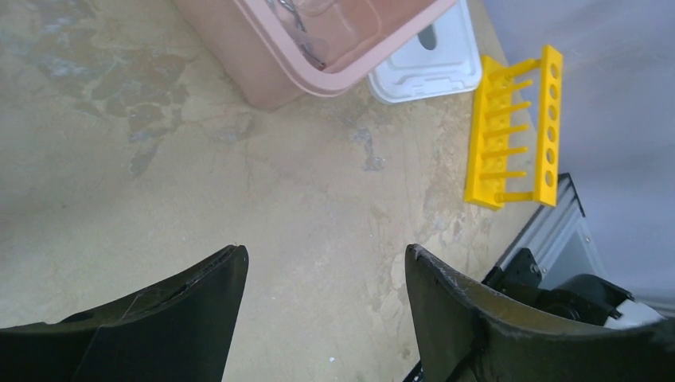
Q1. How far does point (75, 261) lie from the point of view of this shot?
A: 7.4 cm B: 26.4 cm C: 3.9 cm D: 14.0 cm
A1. B

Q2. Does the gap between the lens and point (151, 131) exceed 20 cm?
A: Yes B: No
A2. A

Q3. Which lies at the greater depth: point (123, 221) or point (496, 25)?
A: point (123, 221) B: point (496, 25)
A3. B

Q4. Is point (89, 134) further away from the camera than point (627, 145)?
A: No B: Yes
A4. A

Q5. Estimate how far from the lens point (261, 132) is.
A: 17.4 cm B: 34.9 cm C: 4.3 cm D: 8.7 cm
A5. B

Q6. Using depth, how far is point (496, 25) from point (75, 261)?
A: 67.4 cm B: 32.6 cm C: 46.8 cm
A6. A

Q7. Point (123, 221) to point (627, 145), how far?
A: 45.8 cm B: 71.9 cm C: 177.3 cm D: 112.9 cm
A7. B

